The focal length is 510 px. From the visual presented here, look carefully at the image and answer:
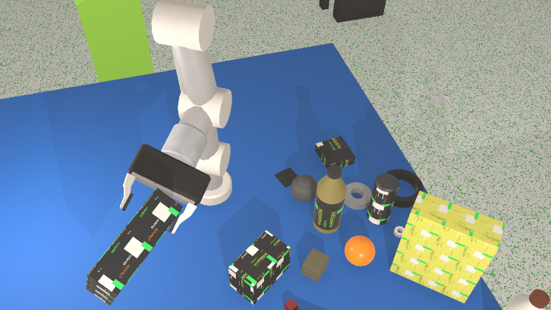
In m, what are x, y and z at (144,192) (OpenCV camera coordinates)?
(-0.327, 0.094, 1.273)

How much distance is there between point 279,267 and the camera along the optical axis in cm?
109.1

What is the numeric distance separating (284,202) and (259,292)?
0.26m

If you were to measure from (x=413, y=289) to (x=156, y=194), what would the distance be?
611mm

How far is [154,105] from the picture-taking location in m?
1.49

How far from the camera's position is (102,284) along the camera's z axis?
29.52 inches

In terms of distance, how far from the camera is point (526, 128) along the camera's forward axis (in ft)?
7.91

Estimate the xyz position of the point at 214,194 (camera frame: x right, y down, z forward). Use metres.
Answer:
(-0.147, 0.094, 1.230)

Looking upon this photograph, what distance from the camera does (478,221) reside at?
3.186 ft

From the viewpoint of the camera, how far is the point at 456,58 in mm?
2761

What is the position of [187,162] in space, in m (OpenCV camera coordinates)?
(-0.164, 0.015, 0.948)

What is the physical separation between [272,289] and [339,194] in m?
0.25

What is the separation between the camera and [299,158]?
1.36 meters

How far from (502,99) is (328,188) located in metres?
1.80

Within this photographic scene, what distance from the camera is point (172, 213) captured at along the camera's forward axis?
0.82 meters

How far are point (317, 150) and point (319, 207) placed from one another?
0.25 meters

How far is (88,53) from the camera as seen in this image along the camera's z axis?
2737mm

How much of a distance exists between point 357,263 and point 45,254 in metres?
0.70
